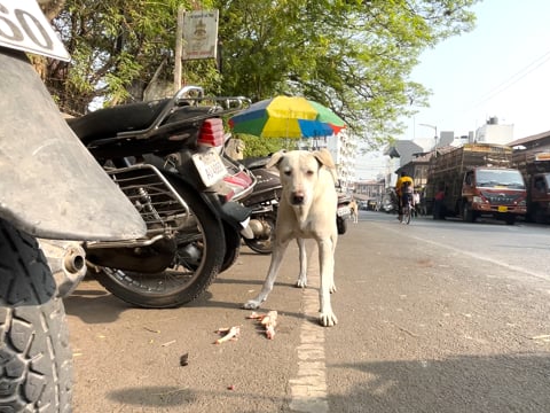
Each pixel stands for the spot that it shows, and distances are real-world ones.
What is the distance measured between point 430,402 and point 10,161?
1.97 meters

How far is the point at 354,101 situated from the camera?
60.5ft

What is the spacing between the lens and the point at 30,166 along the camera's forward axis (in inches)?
45.5

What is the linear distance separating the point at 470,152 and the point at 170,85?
1583 cm

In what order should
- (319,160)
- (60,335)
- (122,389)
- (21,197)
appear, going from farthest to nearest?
(319,160) → (122,389) → (60,335) → (21,197)

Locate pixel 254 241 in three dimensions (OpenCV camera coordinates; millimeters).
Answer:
(-281, 500, 6812)

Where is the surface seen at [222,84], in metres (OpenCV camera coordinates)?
(-1.61, -3.79, 14.86)

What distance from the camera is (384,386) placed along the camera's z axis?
2358 millimetres

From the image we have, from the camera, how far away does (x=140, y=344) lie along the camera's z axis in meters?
3.05

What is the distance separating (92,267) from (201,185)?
1016mm

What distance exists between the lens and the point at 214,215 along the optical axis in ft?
11.8

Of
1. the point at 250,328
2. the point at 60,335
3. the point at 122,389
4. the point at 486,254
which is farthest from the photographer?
the point at 486,254

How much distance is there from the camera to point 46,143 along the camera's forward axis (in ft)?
4.04

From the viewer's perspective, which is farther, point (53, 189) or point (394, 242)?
point (394, 242)

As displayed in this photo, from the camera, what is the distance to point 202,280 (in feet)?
12.0

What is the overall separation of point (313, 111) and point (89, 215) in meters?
9.82

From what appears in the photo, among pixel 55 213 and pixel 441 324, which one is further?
pixel 441 324

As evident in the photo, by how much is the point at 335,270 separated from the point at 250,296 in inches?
70.2

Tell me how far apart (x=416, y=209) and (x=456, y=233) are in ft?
70.8

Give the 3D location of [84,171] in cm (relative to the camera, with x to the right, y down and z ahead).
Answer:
(-50, -9, 128)

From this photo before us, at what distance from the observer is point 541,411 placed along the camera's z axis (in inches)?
80.7

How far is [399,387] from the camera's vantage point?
7.68 feet

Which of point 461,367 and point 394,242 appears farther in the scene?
point 394,242
